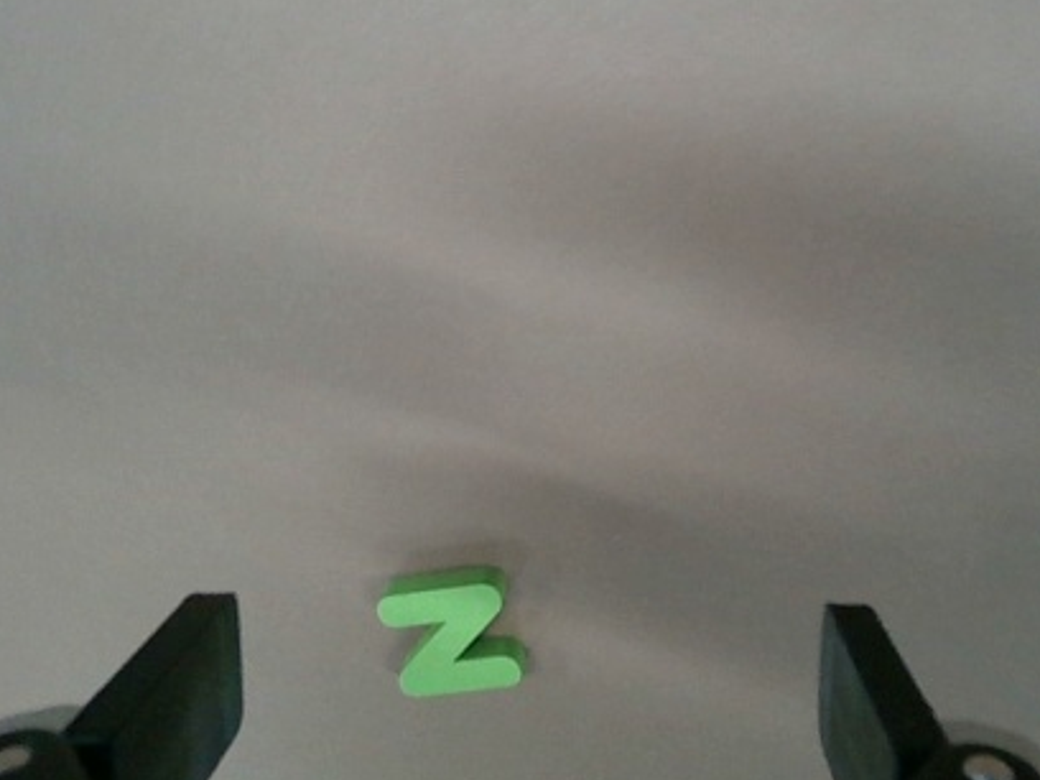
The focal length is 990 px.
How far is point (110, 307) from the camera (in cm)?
24.1
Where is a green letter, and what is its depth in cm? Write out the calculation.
Location: (460, 602)
Endpoints: (443, 571), (460, 692)
Size in pixels = √((460 - 443)² + (692 - 571)²) = 122 px
True size ≈ 3.2 cm
Depth = focal length · true size / size in pixels = 990 · 3.2 / 122 = 26.0 cm
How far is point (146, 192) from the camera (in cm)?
23.2
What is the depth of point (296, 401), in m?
0.243
